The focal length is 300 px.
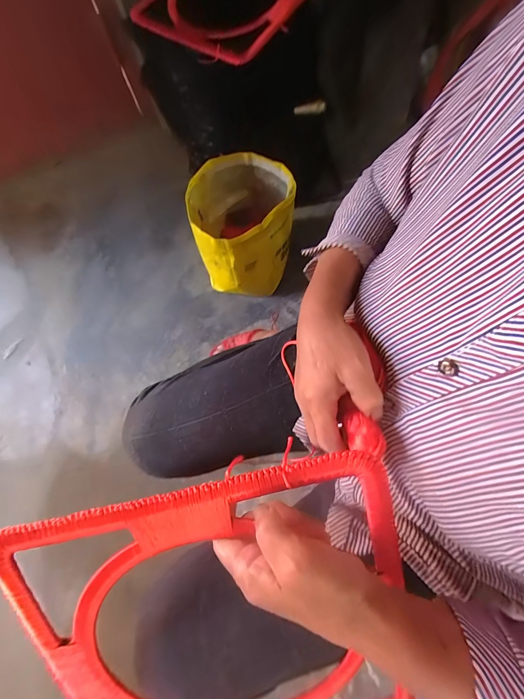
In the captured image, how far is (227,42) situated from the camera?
0.59 meters

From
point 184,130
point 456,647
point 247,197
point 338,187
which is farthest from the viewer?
point 338,187

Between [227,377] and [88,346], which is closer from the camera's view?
[227,377]

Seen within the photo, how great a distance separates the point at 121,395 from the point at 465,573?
0.77 meters

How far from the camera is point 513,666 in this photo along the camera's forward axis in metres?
0.19

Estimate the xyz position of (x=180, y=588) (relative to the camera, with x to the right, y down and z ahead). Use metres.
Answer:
(-0.088, 0.257, 0.325)

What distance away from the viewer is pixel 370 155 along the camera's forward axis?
99.1 centimetres

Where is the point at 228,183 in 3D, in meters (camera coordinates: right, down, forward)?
(-0.079, -0.397, 0.725)

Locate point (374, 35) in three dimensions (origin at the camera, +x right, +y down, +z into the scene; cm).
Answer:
(27.6, -76.7, 74.0)

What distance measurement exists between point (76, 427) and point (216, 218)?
2.112ft

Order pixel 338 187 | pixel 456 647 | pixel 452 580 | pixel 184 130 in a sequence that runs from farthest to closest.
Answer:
pixel 338 187
pixel 184 130
pixel 452 580
pixel 456 647

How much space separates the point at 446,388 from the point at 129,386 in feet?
2.50

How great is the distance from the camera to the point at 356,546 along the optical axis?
0.32 metres

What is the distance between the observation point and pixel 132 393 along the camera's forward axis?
808 mm

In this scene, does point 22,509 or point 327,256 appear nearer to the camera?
point 327,256

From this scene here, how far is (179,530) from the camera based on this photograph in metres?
0.24

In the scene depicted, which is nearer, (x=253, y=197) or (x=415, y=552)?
(x=415, y=552)

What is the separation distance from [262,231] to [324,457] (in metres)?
0.53

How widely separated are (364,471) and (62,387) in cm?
83.5

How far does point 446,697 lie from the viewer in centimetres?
18.3

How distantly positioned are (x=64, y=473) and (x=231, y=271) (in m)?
0.64

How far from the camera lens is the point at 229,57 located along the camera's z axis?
0.57m

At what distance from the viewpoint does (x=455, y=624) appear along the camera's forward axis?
212mm
